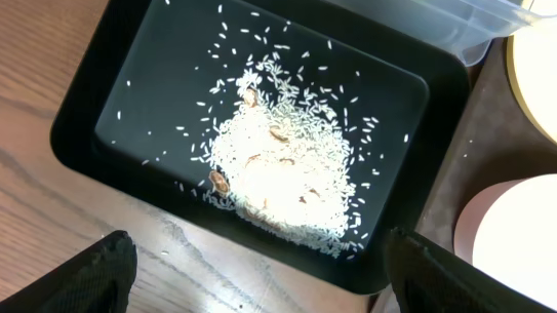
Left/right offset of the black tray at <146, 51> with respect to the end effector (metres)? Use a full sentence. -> Lining my fingers up with the black tray at <146, 51> takes a sideways move of 0.094 m to the left.
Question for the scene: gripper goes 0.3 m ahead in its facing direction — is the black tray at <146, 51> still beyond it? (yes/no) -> No.
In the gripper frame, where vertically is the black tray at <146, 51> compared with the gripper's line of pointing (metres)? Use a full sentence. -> Relative to where the jaws point in the wrist view, the black tray at <146, 51> is 0.007 m up.
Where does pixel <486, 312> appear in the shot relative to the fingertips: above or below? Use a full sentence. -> Pixel <486, 312> appears below the fingertips in the shot.
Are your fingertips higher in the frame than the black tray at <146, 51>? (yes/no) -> No.
